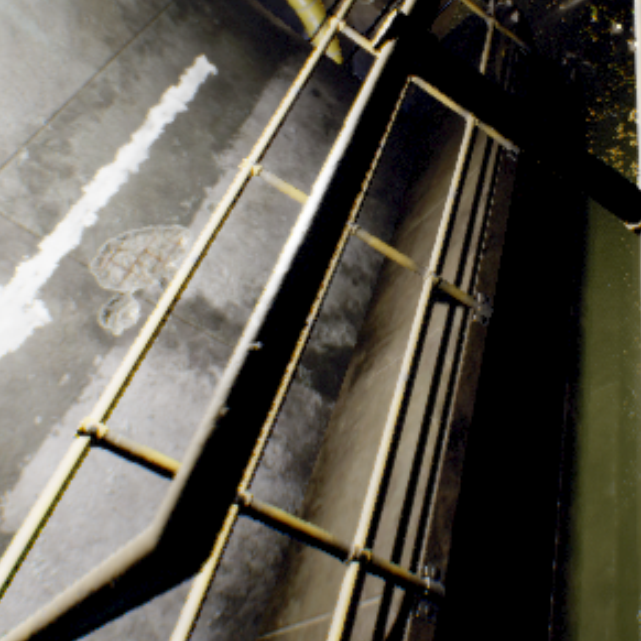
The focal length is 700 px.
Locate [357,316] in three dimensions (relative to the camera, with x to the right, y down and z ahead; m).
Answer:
(0.27, -0.06, 4.81)

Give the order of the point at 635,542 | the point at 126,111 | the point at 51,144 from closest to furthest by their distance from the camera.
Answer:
the point at 635,542
the point at 51,144
the point at 126,111

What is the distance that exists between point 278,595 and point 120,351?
1447 mm

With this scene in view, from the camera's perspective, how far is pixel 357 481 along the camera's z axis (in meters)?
3.59

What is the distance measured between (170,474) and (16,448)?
1.50m

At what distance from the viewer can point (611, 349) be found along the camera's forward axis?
364 centimetres

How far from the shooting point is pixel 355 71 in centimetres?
1180

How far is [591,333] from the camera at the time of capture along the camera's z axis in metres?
3.84

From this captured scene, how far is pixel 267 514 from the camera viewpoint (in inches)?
98.4

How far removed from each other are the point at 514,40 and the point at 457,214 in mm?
1633

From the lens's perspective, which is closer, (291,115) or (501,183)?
(501,183)

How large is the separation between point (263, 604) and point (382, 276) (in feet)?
6.84

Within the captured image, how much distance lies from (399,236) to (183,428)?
1.98 meters

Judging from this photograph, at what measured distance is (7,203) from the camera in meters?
3.96

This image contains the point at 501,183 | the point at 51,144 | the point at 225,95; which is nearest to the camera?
the point at 501,183

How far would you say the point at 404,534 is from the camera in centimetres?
293

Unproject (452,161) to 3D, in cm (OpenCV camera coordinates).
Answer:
(94, -113, 481)

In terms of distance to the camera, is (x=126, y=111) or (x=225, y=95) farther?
(x=225, y=95)

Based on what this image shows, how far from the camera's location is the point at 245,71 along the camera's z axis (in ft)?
17.3

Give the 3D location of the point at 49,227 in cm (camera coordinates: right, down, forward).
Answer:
(-141, -54, 404)

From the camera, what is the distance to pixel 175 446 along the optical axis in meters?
3.96

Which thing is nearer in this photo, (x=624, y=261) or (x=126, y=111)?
(x=624, y=261)

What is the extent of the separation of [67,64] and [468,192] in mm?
2550
